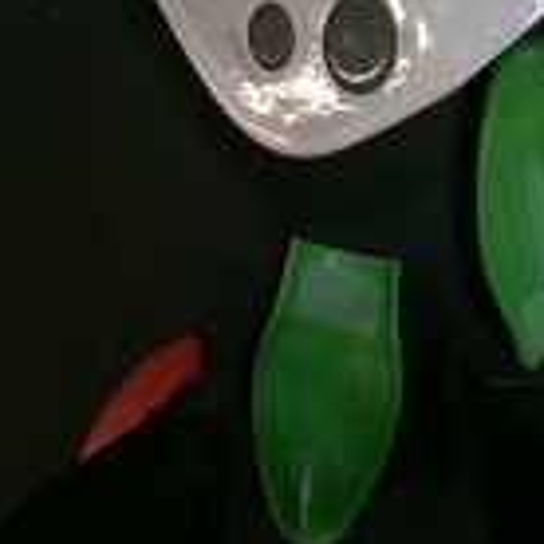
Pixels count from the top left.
Along the viewing direction, how far away is the corn shuck at (333, 396)? No need to be exact.
Looks like 5 inches.
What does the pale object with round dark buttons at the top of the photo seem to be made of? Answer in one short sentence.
It seems to be made of glossy plastic.
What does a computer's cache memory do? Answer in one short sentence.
It keeps frequently used data close to the processor so it can be accessed quickly.
Is point (195, 356) at less than 3.1 inches from the camera? (Y/N)
N
10 inches — is point (463, 502) closer than that to the camera? (Y/N)
Y
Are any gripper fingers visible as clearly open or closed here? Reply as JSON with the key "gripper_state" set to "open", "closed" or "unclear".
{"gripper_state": "unclear"}
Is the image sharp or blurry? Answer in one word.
Blurry
